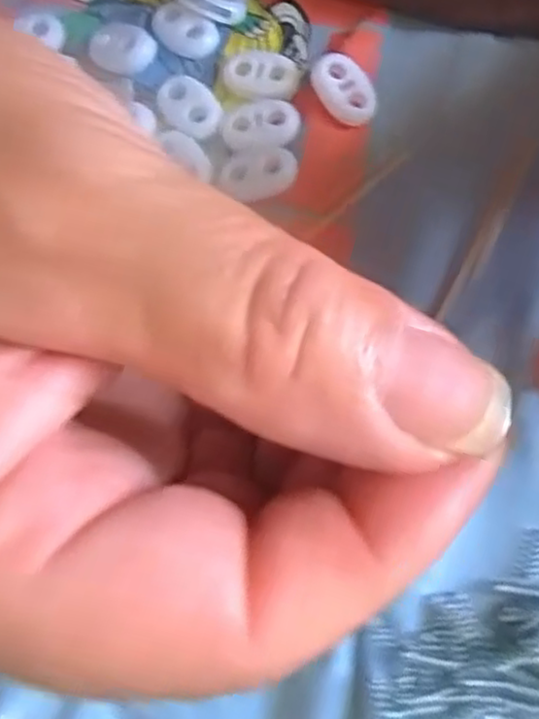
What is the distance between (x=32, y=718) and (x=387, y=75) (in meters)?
0.187

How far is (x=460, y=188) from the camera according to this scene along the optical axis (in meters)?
0.186

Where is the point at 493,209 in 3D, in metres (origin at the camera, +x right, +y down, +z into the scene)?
(0.062, -0.042, 0.183)

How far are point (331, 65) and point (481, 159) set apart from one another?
0.051 m

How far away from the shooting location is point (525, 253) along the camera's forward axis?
0.181 metres

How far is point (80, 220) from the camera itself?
7.5 centimetres

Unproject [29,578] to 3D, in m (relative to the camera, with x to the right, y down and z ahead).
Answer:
(-0.023, 0.021, 0.074)

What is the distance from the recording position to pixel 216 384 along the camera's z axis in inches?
3.03

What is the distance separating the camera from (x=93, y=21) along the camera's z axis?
0.720ft

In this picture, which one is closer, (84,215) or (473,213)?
(84,215)

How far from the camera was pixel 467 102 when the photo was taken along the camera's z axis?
0.628 feet

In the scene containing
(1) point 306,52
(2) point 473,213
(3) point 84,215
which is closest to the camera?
(3) point 84,215

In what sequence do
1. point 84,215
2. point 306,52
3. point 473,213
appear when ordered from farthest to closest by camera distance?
1. point 306,52
2. point 473,213
3. point 84,215

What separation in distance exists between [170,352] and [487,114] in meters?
0.151

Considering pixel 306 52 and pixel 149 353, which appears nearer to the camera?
pixel 149 353

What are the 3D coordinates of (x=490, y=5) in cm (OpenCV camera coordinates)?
(6.6, -10.5, 19.1)

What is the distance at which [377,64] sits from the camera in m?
0.200

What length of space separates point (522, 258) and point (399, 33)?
8.1 cm

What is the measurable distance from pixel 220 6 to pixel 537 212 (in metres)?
0.114

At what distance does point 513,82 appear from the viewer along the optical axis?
0.621ft

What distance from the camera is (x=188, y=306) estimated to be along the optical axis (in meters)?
0.075
